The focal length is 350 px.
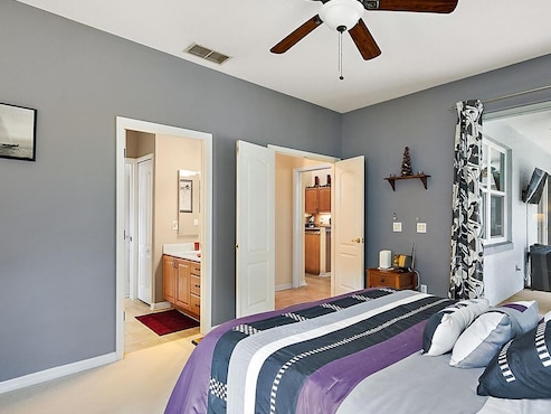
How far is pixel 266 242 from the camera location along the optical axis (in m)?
4.15

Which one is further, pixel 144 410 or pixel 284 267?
pixel 284 267

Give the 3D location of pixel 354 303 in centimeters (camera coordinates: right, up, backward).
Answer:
(52, -63, -224)

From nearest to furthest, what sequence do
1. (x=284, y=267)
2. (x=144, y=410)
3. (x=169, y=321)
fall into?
1. (x=144, y=410)
2. (x=169, y=321)
3. (x=284, y=267)

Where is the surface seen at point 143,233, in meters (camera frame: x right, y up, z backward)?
(-1.89, -0.38, -5.22)

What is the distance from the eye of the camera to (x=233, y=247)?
4.01 m

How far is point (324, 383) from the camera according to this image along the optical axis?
4.06 feet

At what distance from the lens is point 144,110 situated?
339 centimetres

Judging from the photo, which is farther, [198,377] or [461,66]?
[461,66]

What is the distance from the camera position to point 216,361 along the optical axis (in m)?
1.62

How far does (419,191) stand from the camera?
4.25m

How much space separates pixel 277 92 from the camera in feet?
14.7

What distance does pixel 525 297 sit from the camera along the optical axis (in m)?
3.43

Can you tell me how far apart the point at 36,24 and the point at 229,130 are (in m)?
1.86

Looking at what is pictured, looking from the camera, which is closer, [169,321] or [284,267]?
[169,321]

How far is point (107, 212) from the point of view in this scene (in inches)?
125

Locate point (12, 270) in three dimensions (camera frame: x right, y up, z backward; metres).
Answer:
(-1.94, -0.47, -2.75)

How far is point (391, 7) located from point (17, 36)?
9.03ft

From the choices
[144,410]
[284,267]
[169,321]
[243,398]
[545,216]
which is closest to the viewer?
[243,398]

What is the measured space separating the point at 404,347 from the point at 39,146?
297cm

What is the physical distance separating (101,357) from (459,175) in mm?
3884

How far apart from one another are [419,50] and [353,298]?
242cm

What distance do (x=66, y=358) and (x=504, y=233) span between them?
14.6ft
